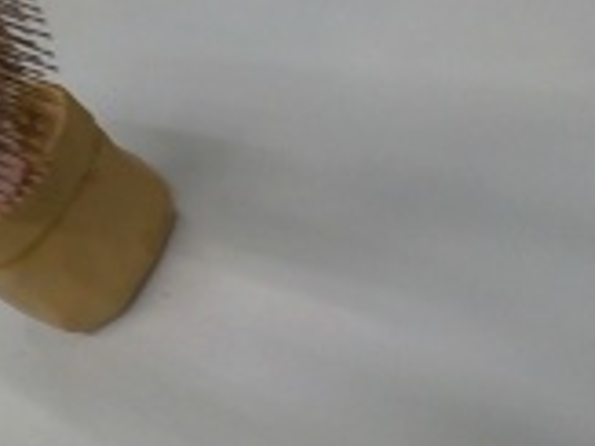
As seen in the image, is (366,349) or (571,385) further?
(366,349)

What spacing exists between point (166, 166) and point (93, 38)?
0.399 feet

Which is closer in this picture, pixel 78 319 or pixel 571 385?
pixel 571 385

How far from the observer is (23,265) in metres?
0.276

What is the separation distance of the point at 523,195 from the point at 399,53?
0.091 meters

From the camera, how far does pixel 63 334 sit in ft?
1.051

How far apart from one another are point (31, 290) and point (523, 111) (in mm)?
190

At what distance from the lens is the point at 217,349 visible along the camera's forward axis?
0.952ft

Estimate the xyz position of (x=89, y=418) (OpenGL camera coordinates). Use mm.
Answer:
(-79, -75, -292)

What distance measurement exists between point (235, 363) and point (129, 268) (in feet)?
0.196

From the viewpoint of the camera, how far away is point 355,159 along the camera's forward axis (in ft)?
1.045

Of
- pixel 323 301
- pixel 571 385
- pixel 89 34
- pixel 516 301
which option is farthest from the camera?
pixel 89 34

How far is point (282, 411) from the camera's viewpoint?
0.266 m

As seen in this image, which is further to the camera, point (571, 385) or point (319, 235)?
point (319, 235)

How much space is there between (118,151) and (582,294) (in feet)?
0.549

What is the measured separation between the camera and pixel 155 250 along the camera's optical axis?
31.8cm

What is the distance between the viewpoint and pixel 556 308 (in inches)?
10.10

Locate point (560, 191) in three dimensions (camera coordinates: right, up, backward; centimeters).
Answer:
(8.4, 0.9, -28.0)

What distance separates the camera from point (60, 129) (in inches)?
10.62

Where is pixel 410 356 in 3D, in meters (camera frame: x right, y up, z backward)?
(0.035, -0.043, -0.263)

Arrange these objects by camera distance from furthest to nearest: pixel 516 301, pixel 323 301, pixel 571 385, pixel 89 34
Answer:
pixel 89 34 → pixel 323 301 → pixel 516 301 → pixel 571 385

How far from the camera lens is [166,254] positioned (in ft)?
1.067

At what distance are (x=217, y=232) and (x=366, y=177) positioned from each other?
6.3cm
